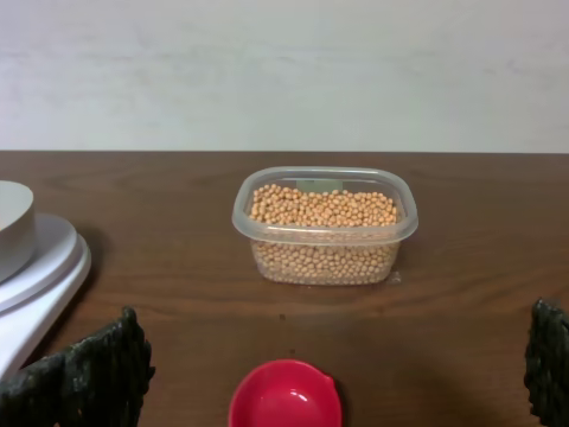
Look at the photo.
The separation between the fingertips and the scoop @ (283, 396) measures 16.6 centimeters.
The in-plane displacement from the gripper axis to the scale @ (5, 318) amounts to 23.9 centimeters left and 11.7 centimeters down.
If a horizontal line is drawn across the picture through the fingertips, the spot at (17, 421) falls below it.
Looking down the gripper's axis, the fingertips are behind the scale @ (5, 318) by 14.9 centimeters.
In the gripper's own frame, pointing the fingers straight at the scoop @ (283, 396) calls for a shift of 2.9 centimeters left and 13.2 centimeters down.
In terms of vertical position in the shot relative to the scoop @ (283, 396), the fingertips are further up.
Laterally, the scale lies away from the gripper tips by 23.9 centimeters left.
